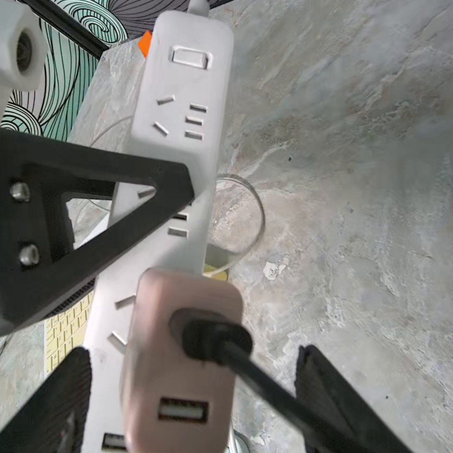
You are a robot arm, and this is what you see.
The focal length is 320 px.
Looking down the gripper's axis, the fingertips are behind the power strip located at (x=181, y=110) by 3.2 in.
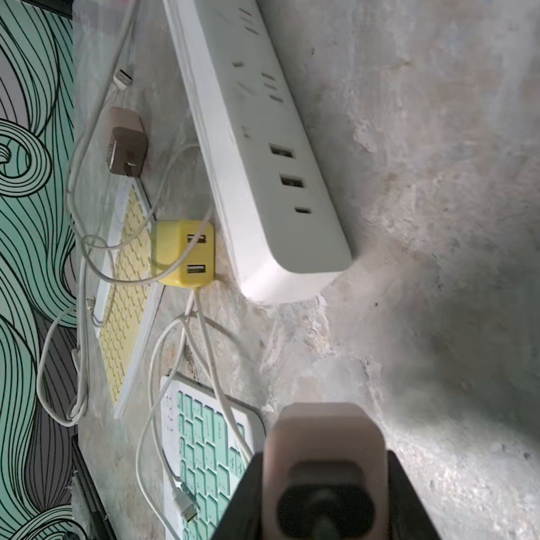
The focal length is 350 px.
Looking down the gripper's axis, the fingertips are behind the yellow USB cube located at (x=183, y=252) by 5.3 in.
